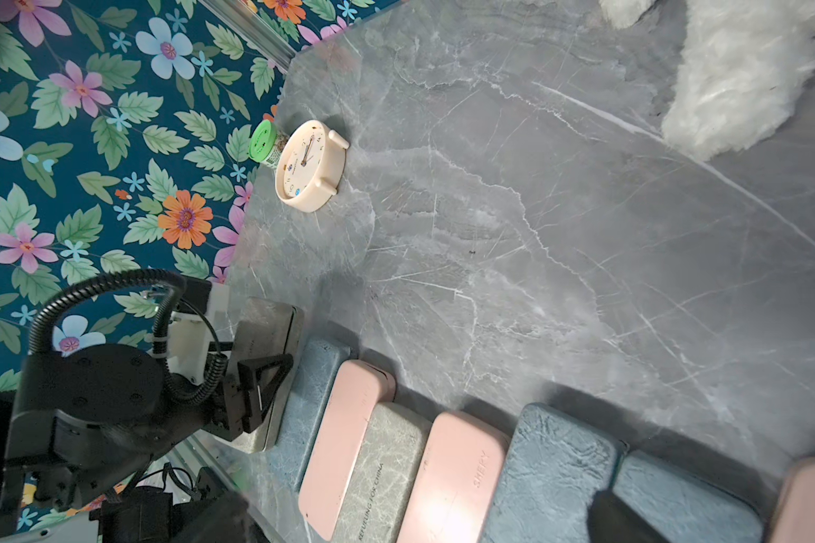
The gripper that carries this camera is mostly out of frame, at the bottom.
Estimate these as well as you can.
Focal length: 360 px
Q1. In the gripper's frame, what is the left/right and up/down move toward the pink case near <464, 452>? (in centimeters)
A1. It's 5 cm right and 13 cm down.

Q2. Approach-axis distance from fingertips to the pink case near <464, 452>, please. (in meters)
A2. 0.14 m or so.

